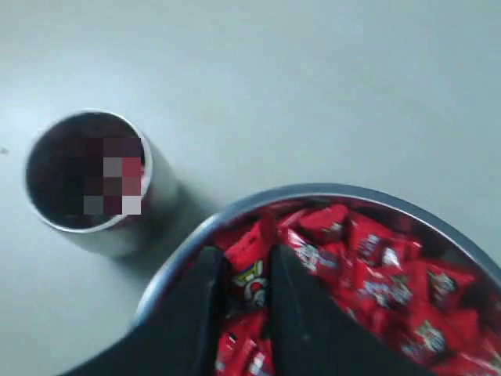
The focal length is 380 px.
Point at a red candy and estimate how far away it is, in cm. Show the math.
Pixel: (322, 225)
Opposite edges: (306, 233), (346, 218)
Size in pixels = sqrt((346 - 306)**2 + (233 - 218)**2) = 43 px
Actual size ~ 2.6 cm
Depth = focal length * actual size / size in pixels = 380 * 2.6 / 43 = 23.0 cm
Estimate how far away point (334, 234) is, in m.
0.23
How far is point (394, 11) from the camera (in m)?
0.32
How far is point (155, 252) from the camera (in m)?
0.26
